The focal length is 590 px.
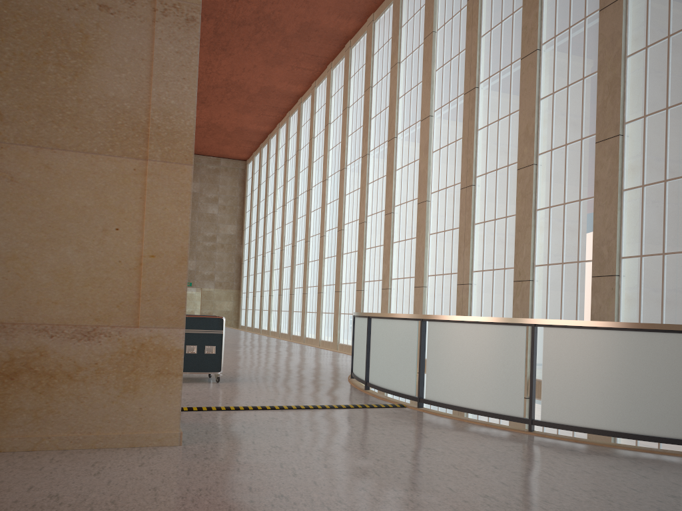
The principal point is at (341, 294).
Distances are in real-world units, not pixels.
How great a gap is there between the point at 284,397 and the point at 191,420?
3.03m

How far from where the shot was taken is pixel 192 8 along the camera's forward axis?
24.6ft

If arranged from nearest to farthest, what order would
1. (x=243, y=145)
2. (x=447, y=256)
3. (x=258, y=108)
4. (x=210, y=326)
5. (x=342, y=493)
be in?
(x=342, y=493), (x=210, y=326), (x=447, y=256), (x=258, y=108), (x=243, y=145)

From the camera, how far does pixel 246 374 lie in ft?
51.5

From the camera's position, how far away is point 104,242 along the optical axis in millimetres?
7110

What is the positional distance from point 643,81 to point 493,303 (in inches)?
311

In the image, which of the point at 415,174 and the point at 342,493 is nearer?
the point at 342,493

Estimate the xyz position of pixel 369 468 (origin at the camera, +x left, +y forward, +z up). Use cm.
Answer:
(-33, 663, -196)

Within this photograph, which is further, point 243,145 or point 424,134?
point 243,145

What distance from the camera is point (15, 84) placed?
681 cm

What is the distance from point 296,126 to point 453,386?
122 feet

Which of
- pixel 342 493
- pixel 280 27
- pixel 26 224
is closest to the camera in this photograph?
pixel 342 493

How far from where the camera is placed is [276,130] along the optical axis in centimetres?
5014

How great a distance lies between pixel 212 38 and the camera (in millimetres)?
34220

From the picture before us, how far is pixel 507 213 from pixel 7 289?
15540 millimetres

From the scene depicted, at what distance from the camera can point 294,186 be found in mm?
43309

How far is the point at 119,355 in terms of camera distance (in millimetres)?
7122

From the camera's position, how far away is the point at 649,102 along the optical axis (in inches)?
552

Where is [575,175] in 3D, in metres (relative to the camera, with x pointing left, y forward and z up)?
(-6.45, 16.20, 3.25)

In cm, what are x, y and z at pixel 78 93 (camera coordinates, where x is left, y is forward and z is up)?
(314, 704, 240)

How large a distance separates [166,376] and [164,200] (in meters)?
2.19

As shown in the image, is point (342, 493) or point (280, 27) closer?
point (342, 493)

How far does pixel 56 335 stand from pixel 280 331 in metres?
38.6
